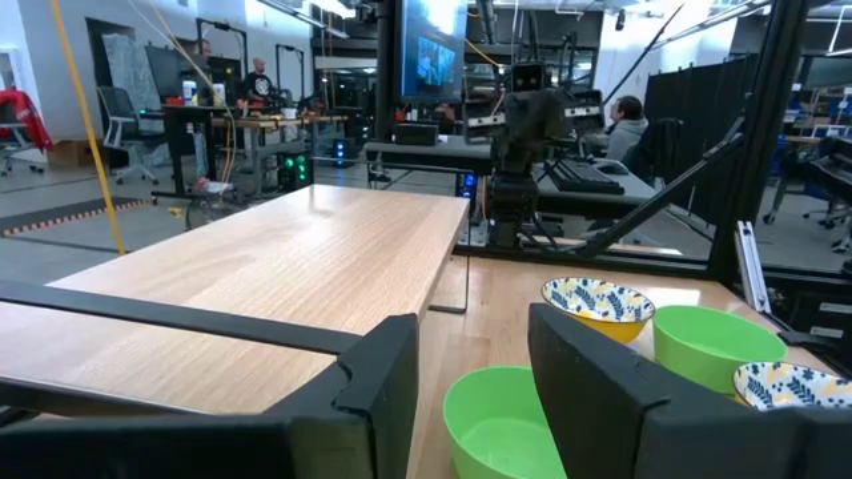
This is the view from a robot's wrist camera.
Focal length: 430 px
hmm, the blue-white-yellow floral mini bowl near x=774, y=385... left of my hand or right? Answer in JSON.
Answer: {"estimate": "right"}
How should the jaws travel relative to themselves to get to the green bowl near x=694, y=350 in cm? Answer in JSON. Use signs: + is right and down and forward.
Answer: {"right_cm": 25, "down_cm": 18, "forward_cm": 26}
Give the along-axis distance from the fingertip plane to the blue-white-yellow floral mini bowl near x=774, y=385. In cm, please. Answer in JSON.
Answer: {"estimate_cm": 21}
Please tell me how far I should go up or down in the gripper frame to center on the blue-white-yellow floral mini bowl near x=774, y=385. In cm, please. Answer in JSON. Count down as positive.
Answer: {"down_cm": 19}
